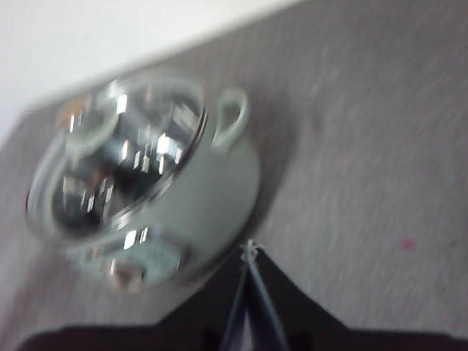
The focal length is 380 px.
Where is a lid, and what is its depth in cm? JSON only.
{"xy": [129, 132], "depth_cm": 47.6}
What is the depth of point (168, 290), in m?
0.443
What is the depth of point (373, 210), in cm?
38.1
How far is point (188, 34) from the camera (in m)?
0.781
